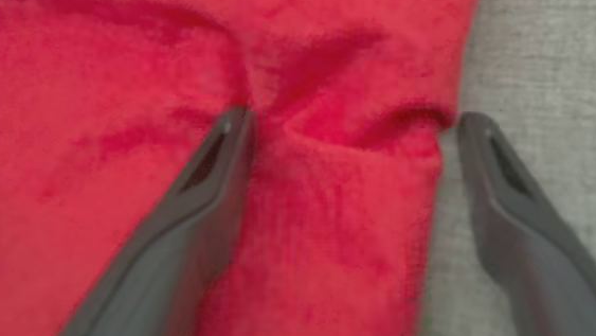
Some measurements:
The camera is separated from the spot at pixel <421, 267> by 8.9 cm.
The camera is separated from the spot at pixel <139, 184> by 10.7 cm.
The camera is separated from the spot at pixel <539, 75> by 9.4 cm.
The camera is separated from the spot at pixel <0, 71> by 12.3 cm.
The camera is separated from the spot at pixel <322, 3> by 9.5 cm.
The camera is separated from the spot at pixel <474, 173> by 8.8 cm.
